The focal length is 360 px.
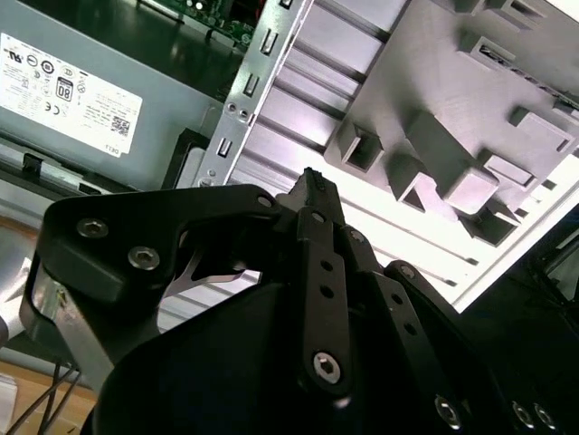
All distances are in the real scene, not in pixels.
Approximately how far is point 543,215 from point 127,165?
0.427 metres

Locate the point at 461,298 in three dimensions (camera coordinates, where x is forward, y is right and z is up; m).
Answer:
(0.470, 0.229, -0.111)

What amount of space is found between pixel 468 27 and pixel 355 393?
33.6 centimetres

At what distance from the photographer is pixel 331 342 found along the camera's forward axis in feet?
0.236

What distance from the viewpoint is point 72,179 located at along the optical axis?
0.718ft

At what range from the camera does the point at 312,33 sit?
1.047 feet

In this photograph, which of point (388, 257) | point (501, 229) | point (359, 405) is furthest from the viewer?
point (388, 257)

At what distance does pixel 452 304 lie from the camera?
0.474 meters

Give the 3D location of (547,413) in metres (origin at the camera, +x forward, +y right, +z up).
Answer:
(0.082, 0.060, -0.046)

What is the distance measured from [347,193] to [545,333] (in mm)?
1687

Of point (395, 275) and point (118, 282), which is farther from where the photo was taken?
point (395, 275)

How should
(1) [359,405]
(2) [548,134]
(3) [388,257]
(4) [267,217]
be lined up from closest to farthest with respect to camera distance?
1. (1) [359,405]
2. (4) [267,217]
3. (2) [548,134]
4. (3) [388,257]

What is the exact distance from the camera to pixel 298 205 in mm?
139

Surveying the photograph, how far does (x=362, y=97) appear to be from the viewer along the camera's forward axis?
0.340m

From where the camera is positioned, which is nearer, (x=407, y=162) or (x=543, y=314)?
(x=407, y=162)

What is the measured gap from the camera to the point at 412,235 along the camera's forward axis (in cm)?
42.3

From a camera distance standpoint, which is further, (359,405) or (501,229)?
(501,229)

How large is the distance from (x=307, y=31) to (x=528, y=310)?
1643 millimetres

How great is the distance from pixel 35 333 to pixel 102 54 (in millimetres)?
159

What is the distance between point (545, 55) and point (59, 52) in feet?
1.223

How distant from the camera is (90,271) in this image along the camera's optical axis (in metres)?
0.072

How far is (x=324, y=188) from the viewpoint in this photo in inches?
6.02

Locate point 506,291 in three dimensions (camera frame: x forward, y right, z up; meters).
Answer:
(1.433, 0.879, -0.309)
